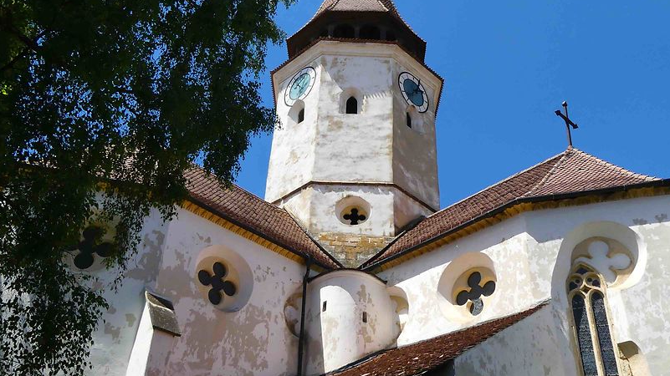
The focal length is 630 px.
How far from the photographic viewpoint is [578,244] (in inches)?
461

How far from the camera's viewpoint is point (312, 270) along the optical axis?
1458cm

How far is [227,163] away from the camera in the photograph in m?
7.89

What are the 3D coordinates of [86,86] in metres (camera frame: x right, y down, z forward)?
(-2.44, -1.00, 6.24)

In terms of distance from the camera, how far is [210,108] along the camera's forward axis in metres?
7.53

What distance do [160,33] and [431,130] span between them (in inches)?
553

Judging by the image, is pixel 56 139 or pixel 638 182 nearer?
pixel 56 139

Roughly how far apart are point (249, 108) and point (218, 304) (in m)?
5.59

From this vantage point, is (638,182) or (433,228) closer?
(638,182)

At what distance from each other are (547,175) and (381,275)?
4.28 meters

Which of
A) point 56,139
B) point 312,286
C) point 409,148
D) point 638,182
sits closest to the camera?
point 56,139

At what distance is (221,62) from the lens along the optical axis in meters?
7.81

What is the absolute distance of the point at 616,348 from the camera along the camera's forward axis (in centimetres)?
1047

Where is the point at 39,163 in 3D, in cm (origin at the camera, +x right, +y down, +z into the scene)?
(-288, -24, 618)

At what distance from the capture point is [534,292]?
36.6ft

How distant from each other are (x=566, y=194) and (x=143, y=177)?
25.5 feet

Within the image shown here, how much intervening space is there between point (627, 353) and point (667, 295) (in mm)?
1174

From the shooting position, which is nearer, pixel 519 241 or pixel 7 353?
pixel 7 353

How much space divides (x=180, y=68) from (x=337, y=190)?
10.4m

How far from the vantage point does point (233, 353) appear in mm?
12056

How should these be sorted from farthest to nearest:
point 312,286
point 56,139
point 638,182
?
point 312,286
point 638,182
point 56,139

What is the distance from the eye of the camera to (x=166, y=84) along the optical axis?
702 centimetres

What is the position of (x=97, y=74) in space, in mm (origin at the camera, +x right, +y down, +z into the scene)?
(-2184, -1042, 5828)
